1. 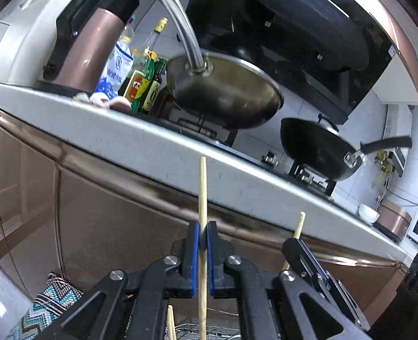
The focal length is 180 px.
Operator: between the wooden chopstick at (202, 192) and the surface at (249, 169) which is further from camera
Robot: The surface at (249, 169)
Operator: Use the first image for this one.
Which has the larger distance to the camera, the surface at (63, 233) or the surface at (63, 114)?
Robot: The surface at (63, 233)
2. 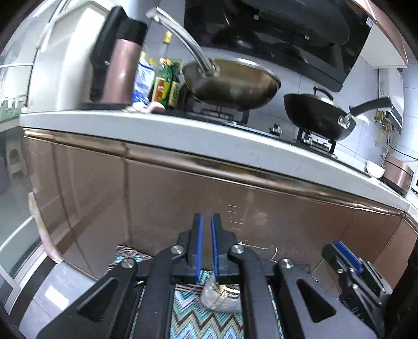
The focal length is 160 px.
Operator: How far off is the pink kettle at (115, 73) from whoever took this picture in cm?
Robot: 26.7cm
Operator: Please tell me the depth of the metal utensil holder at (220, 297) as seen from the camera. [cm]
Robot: 22.9cm
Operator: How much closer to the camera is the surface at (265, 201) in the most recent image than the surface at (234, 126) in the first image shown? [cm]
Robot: 17.1cm
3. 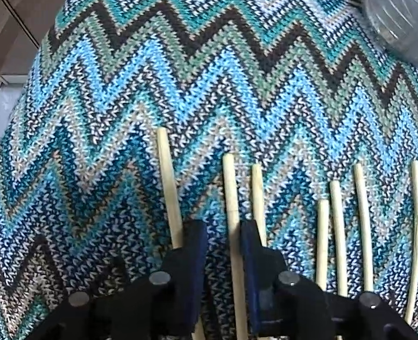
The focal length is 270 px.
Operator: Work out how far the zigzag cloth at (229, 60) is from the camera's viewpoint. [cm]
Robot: 14.3cm
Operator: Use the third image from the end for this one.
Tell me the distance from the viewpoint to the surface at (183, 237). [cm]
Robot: 18.7cm
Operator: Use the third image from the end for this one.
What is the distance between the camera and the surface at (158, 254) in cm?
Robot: 19.2cm
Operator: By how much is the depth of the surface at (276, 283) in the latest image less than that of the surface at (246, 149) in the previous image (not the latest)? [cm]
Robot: 16.4cm
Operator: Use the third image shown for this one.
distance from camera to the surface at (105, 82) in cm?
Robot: 13.5cm
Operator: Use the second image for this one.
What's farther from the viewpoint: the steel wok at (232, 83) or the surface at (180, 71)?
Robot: The surface at (180, 71)
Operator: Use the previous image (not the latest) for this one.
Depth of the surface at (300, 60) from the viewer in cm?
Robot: 54.0cm
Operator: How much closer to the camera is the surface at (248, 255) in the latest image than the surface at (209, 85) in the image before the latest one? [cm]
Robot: 30.2cm
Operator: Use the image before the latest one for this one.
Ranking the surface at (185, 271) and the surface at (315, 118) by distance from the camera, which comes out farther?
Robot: The surface at (315, 118)
